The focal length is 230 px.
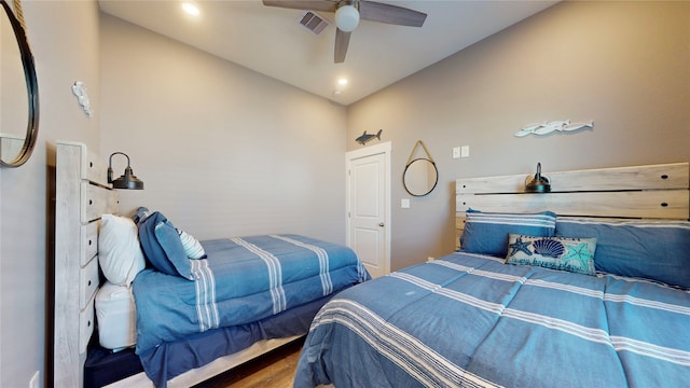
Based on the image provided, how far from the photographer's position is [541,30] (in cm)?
204

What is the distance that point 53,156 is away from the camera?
1146 mm

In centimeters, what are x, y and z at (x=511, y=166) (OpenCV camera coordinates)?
(156, -26, 220)

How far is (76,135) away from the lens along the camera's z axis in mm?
1437

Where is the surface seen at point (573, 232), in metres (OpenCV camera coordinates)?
(1.56, 0.26, 1.60)

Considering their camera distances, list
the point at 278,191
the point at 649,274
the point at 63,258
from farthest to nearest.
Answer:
the point at 278,191, the point at 649,274, the point at 63,258

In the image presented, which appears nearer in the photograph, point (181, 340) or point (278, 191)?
point (181, 340)

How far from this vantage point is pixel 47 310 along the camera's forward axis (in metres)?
1.06

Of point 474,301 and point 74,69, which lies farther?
point 74,69

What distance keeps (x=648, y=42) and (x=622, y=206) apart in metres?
1.12

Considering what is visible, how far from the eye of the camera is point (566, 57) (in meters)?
1.91

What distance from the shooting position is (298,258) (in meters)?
1.86

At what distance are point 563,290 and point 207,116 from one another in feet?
11.0

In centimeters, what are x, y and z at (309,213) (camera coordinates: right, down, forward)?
(-53, 30, 355)

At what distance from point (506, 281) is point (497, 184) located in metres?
1.23

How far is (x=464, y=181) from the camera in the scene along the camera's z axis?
2439 millimetres

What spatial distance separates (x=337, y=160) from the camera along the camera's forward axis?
391cm

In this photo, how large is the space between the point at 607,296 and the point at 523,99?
1741 mm

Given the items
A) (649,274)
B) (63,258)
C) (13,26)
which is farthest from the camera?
(649,274)

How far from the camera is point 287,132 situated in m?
3.32

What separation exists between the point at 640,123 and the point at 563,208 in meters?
0.72

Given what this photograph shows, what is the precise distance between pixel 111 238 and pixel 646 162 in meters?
3.41

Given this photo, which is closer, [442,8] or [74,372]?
[74,372]
